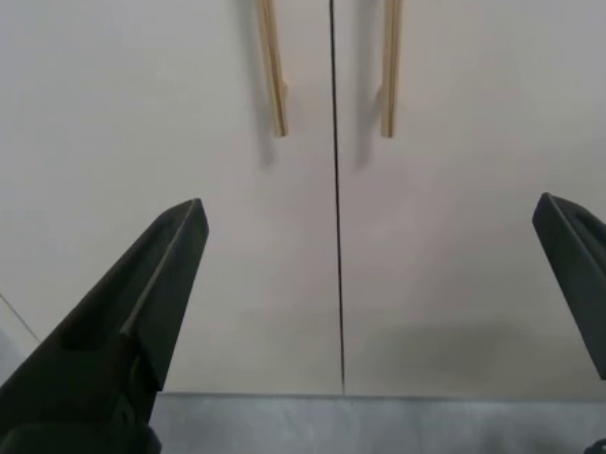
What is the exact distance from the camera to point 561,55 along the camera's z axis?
29.6cm

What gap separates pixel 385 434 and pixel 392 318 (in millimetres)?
328

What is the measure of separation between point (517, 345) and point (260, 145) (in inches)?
16.42

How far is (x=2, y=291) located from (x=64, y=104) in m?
0.280

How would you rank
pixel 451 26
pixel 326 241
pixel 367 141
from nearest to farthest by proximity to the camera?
pixel 451 26, pixel 367 141, pixel 326 241

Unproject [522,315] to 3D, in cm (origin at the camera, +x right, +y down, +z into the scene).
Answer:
(25.6, 10.4, 50.1)

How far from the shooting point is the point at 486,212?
0.398 metres

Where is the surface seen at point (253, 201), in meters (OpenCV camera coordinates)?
(-0.044, -0.023, 0.408)

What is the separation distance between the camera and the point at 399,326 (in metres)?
0.531

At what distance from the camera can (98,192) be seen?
413 millimetres

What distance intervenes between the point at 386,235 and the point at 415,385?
12.26 inches

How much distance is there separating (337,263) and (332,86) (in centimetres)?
19.2

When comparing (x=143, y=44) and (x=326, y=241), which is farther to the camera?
(x=326, y=241)

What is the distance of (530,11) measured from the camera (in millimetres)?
279

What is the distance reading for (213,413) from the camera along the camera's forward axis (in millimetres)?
793

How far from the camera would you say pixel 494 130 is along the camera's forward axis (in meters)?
0.340

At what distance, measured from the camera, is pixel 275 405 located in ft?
2.612

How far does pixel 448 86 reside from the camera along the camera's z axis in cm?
31.9

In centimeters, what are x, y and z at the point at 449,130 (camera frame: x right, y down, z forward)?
(11.5, -7.6, 34.3)

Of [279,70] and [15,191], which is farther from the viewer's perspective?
[15,191]

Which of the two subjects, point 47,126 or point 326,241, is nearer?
point 47,126

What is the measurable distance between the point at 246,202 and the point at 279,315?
175mm

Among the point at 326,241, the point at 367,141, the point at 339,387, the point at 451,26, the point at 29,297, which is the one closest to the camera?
the point at 451,26
